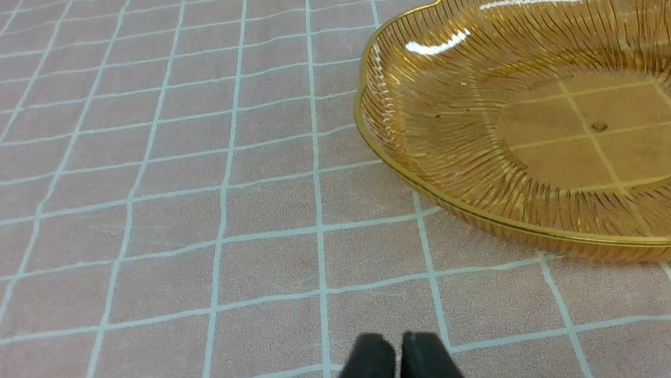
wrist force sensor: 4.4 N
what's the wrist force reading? 4.4 N
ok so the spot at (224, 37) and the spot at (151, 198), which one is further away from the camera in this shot It would be the spot at (224, 37).
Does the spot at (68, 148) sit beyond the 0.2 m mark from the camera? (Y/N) Y
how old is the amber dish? Can't tell its age from a photo.
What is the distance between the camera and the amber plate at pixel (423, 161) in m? Approximately 0.35 m.
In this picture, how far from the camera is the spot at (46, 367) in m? Its depth is about 0.29 m.
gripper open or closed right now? It looks closed or nearly so, with just a narrow gap between the fingertips.
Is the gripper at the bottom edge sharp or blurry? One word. Blurry
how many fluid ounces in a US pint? There are 16 US fluid ounces in a US pint.
